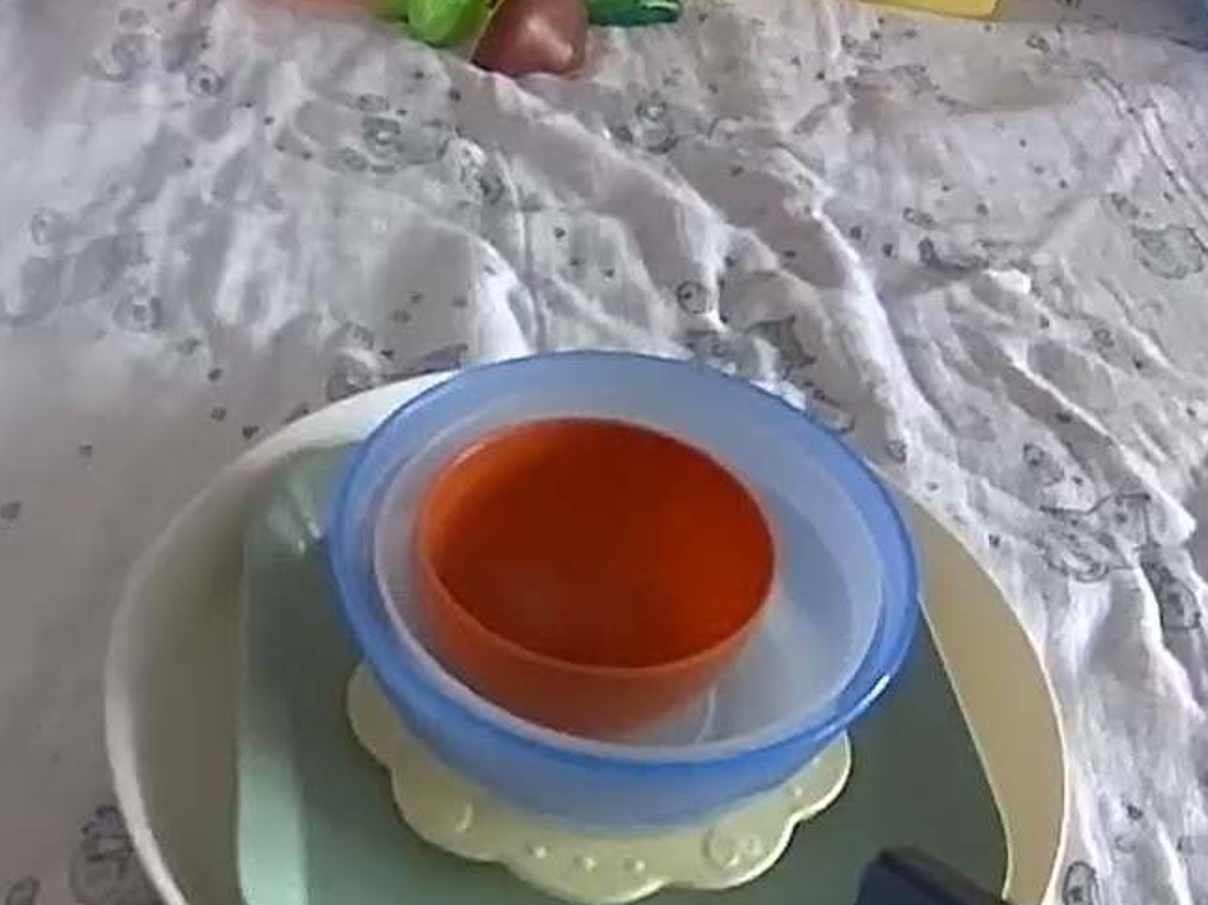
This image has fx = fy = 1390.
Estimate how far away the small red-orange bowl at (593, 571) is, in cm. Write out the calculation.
Actual span ~ 6.5 cm
Opposite edges: (431, 486), (738, 653)
Span in the image = sqrt((738 - 431)**2 + (653 - 486)**2) = 349 px
Distance from the camera = focal length * actual span / span in the image = 1390 * 6.5 / 349 = 25.9 cm
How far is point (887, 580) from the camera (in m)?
0.239
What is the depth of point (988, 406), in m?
0.366
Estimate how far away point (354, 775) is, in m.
0.258
